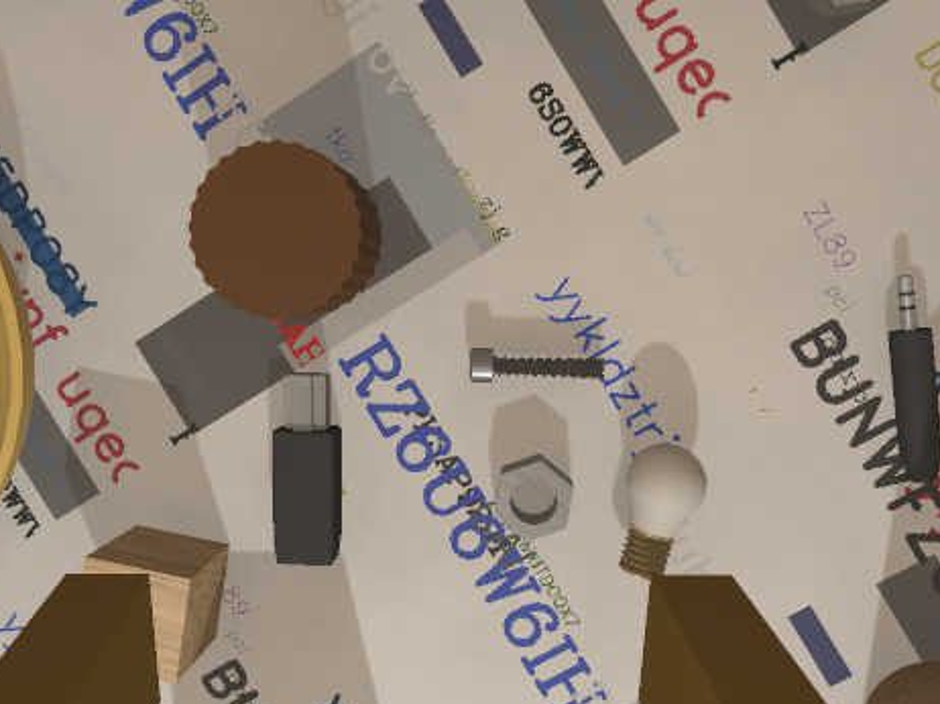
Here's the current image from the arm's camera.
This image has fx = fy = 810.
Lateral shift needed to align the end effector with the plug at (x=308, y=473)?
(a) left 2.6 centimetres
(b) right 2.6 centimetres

a

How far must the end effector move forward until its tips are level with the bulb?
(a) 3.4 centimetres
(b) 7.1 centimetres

b

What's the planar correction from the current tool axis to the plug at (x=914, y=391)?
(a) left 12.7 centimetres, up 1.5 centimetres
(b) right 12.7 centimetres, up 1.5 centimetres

b

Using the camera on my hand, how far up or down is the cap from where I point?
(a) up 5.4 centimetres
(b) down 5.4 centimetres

a

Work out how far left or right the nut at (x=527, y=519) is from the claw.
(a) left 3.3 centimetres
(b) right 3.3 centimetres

b

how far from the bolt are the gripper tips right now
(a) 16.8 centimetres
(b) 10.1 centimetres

b

